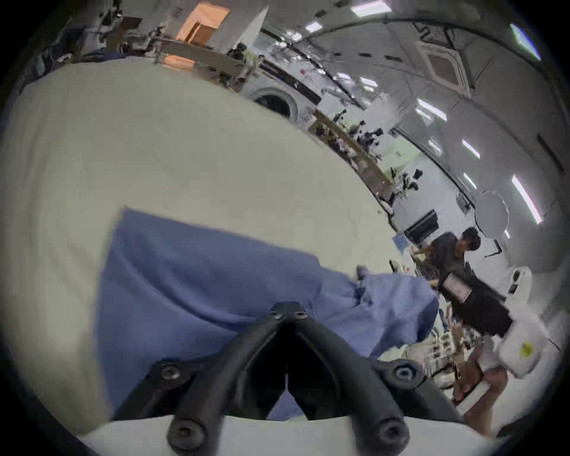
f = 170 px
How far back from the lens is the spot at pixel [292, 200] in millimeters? 288
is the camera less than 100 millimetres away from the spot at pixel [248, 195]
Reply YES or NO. NO
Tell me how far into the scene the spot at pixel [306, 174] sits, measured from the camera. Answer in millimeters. 415
